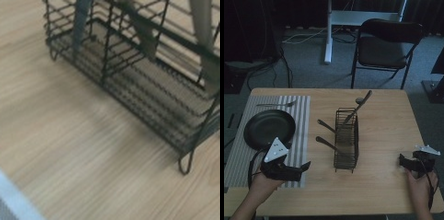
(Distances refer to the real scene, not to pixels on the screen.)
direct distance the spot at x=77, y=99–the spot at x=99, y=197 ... 0.115 metres
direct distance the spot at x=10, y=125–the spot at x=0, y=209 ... 0.086 metres
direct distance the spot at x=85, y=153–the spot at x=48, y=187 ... 0.047 metres
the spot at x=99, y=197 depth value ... 0.260 metres
